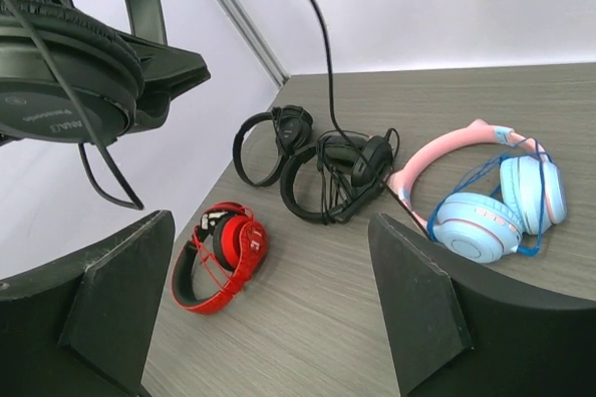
<question>What forward advance puts the fingertips level with the padded earcup @ (x=52, y=18)? I need it in mm. Format: JSON</question>
<answer>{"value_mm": 47}</answer>
<question>Is the target, the padded earcup @ (x=52, y=18), left or right of where the fingers are? Format: JSON</question>
<answer>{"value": "left"}</answer>
